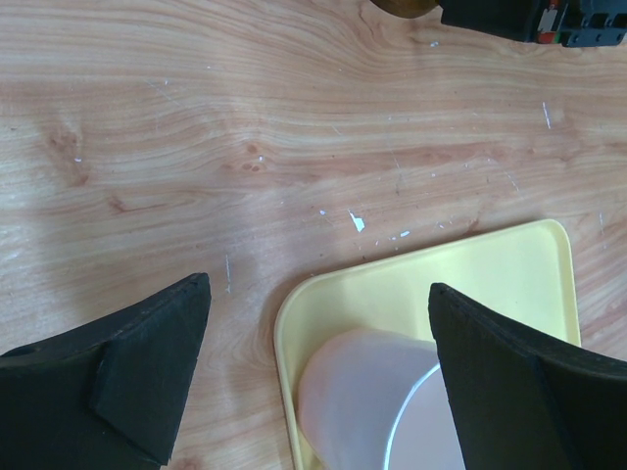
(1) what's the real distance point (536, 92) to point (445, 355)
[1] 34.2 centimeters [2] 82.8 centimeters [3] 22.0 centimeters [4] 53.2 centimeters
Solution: [1] 34.2 centimeters
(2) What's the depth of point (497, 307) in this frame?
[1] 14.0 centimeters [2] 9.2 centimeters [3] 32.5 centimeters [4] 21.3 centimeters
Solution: [3] 32.5 centimeters
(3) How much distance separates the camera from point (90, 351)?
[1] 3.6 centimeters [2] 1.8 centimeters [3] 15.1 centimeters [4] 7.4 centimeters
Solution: [4] 7.4 centimeters
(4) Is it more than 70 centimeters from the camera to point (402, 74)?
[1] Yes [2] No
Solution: [2] No
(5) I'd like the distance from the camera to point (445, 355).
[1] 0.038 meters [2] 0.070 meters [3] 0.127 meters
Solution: [3] 0.127 meters
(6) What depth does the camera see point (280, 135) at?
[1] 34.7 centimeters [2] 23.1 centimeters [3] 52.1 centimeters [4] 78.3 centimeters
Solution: [2] 23.1 centimeters
